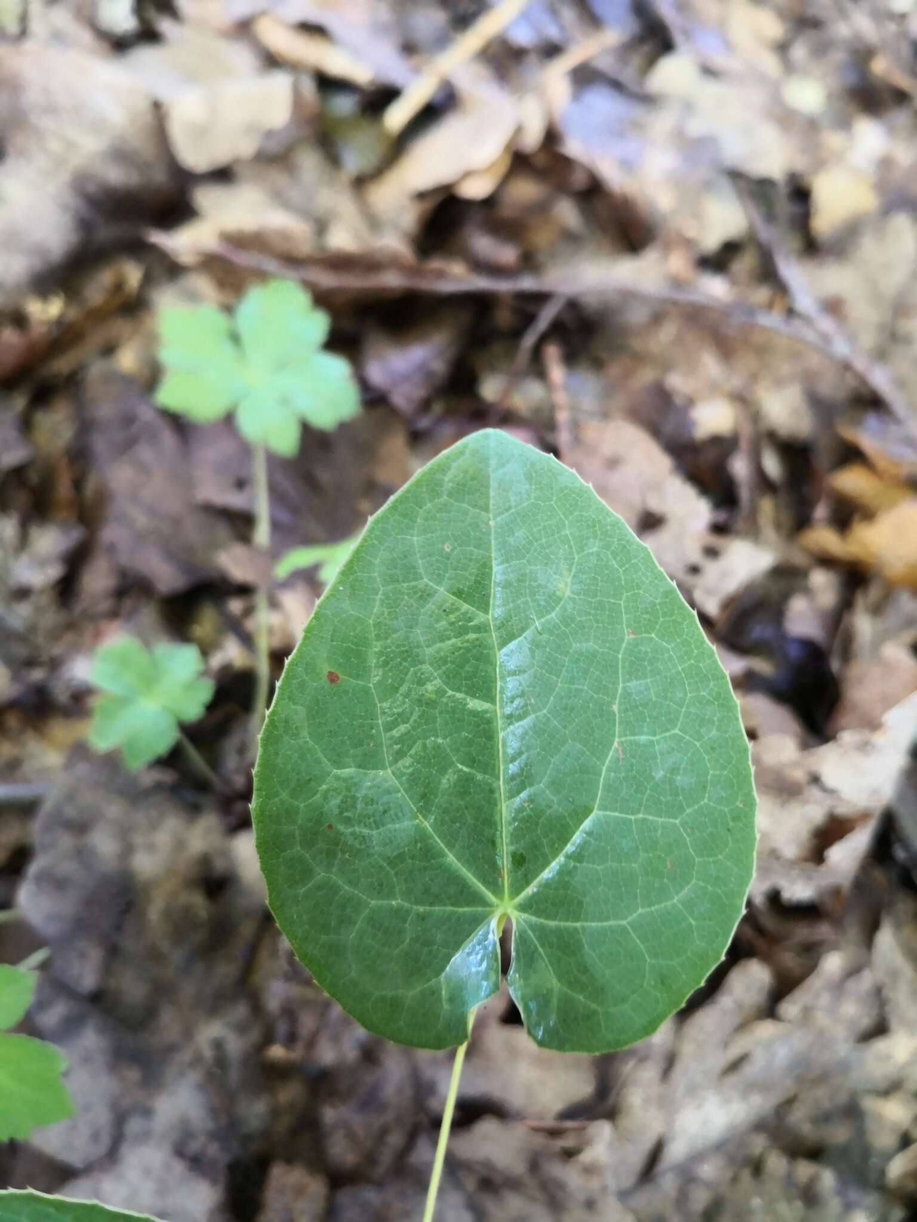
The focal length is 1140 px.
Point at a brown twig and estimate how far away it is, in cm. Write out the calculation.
Position in the image: (557, 397)
Endpoints: (550, 343), (566, 460)
Apparent span = √((566 − 550)² + (460 − 343)²) = 118 px
Actual span ≈ 2.9 cm
Distance = focal length × actual span / apparent span = 1140 × 2.9 / 118 = 28.0 cm
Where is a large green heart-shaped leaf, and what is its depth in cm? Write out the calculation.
Position in the image: (502, 768)
Endpoints: (478, 435), (542, 1041)
Apparent span = √((542 − 478)² + (1041 − 435)²) = 609 px
Actual span ≈ 8.7 cm
Distance = focal length × actual span / apparent span = 1140 × 8.7 / 609 = 16.3 cm
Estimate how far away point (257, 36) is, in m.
0.295
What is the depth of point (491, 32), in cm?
31.2
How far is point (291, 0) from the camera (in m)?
0.301
